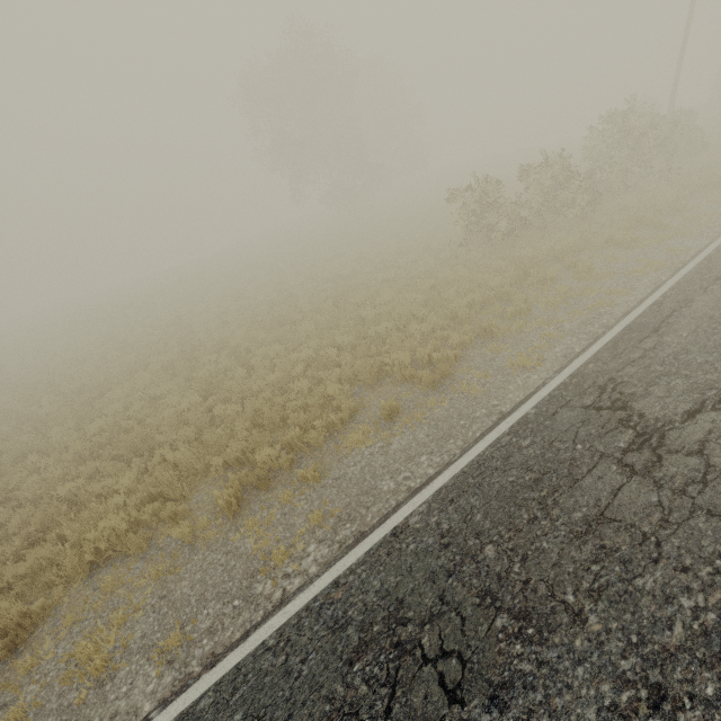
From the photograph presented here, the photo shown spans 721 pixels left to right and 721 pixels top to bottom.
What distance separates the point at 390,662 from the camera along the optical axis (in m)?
3.56

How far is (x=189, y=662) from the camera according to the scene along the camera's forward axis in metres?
4.30

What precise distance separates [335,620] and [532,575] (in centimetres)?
223

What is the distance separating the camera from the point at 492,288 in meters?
11.4

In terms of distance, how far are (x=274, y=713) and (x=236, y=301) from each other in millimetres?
18982

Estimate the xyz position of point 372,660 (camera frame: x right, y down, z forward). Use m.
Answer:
(0.12, 3.02, 3.62)

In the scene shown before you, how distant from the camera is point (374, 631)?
3852mm

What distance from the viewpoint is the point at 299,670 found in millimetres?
3756

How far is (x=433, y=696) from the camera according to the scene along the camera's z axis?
3.24 m

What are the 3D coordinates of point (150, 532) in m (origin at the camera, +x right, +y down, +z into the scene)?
(-3.77, 3.08, 6.47)

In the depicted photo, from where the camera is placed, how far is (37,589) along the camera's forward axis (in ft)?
20.0

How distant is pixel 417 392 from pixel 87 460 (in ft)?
28.4

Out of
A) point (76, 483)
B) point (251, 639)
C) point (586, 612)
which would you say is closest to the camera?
point (586, 612)

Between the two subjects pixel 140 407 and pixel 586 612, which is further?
pixel 140 407

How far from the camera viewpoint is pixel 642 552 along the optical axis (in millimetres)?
3705

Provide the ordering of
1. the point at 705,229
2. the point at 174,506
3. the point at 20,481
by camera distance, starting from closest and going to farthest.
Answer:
the point at 174,506 < the point at 20,481 < the point at 705,229

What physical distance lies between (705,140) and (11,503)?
31049 mm

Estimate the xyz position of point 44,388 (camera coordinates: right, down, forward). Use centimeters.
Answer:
(-1307, 114, 1491)

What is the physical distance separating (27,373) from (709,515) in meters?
26.7

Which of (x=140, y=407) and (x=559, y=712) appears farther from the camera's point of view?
(x=140, y=407)

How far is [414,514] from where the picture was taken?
197 inches

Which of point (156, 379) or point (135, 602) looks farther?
point (156, 379)
